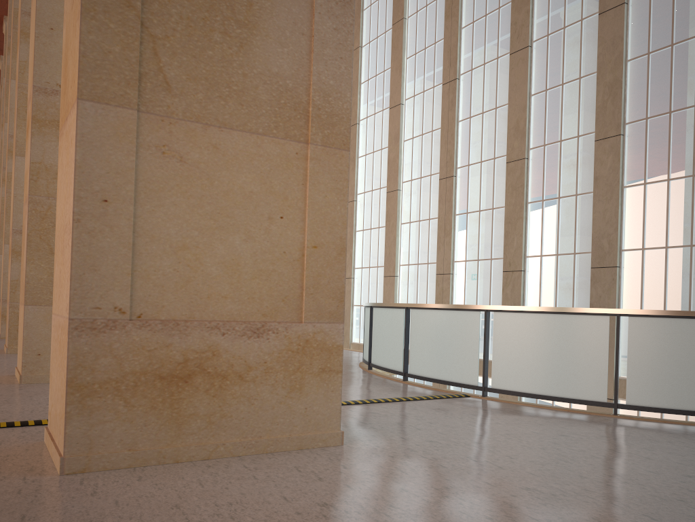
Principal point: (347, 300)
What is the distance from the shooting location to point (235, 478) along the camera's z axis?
568 cm

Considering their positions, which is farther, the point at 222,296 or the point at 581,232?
the point at 581,232

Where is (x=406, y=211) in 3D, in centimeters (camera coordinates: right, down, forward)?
(235, -358, 2409)

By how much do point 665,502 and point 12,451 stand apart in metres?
6.48

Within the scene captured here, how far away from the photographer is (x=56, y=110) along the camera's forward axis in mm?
11505

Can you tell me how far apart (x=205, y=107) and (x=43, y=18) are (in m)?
7.39

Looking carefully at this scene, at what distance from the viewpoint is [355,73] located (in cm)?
2746

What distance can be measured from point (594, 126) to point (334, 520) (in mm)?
15441

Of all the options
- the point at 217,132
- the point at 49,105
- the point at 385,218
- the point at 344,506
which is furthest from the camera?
the point at 385,218

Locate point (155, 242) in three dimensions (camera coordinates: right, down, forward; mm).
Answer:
(-1937, -579, 6067)

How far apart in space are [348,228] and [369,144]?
3852 millimetres

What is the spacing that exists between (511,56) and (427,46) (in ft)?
16.1

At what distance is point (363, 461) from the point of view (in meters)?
6.47

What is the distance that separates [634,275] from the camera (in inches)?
613

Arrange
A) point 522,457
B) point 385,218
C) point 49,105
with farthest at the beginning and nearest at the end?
1. point 385,218
2. point 49,105
3. point 522,457

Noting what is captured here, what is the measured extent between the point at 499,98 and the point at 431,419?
46.7 feet

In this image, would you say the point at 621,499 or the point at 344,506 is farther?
the point at 621,499

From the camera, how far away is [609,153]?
53.0 feet

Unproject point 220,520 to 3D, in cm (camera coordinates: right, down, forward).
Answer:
(-97, 167, 457)

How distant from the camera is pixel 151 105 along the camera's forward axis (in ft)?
19.8

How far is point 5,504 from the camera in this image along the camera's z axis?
476cm

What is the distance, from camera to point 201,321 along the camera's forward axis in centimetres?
633

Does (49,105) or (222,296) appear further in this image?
(49,105)
